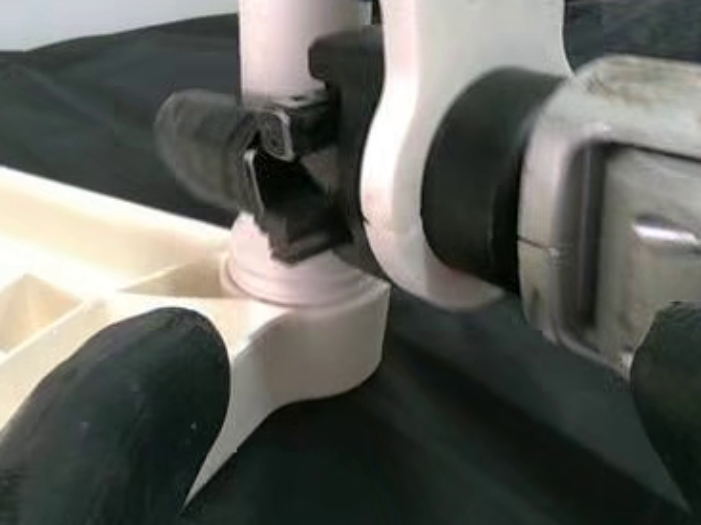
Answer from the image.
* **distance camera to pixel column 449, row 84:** 15.1 cm
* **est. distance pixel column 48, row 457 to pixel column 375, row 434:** 17.4 cm
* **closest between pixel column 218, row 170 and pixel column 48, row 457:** pixel column 48, row 457
